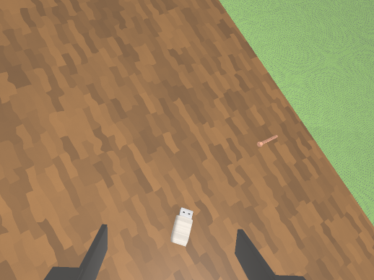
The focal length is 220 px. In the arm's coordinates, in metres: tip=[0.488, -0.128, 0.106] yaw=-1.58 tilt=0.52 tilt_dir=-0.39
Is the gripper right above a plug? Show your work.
Plug: at (182, 227)
Where the gripper would land: (147, 231)
Gap right in the image ≈ 0.036 m
Gap up in the image ≈ 0.005 m
Image right, in the arm's axes = (cos(yaw), sin(yaw)) = (cos(-1.58), sin(-1.58)) = (-0.009, -1.000)
Image up, in the arm's axes = (-sin(yaw), cos(yaw)) = (1.000, -0.009)
Move = gap right * image right + gap up * image up = 0.036 * (-0.009, -1.000) + 0.005 * (1.000, -0.009) = (0.005, -0.036) m
Target = tip + move = (0.488, -0.128) + (0.005, -0.036) = (0.493, -0.164) m
Distance to move = sqrt(0.005^2 + (-0.036)^2) = 0.036 m
Lined up (within 0.02 m)? 0.036 >= 0.02, so no
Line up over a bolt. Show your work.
Bolt: at (266, 141)
Where the gripper would land: (147, 231)
Gap right in the image ≈ 0.151 m
Gap up in the image ≈ 0.117 m
Image right, in the arm's axes = (cos(yaw), sin(yaw)) = (cos(-1.58), sin(-1.58)) = (-0.009, -1.000)
Image up, in the arm's axes = (-sin(yaw), cos(yaw)) = (1.000, -0.009)
Move = gap right * image right + gap up * image up = 0.151 * (-0.009, -1.000) + 0.117 * (1.000, -0.009) = (0.116, -0.152) m
Target = tip + move = (0.488, -0.128) + (0.116, -0.152) = (0.604, -0.280) m
Distance to move = sqrt(0.116^2 + (-0.152)^2) = 0.191 m
Lined up to begin with (within 0.02 m)? 0.191 >= 0.02, so no
